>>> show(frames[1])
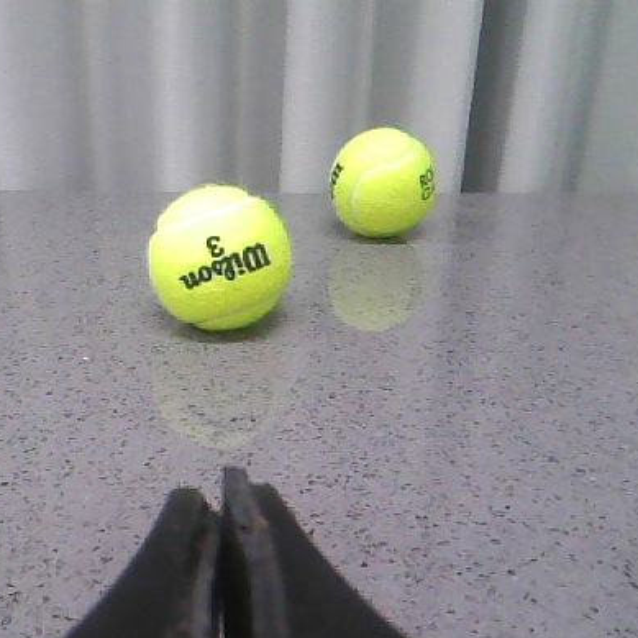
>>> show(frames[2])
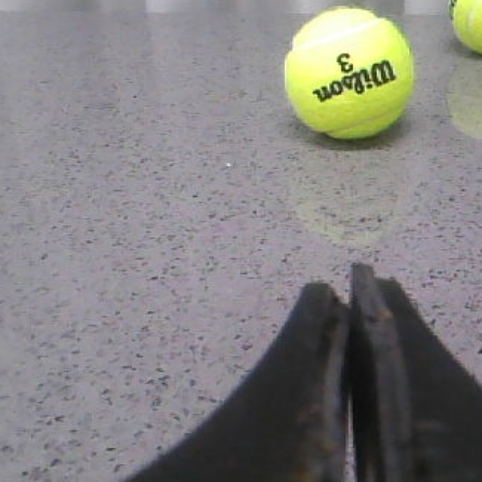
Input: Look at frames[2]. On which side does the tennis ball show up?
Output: Right.
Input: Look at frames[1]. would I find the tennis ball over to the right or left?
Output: Left.
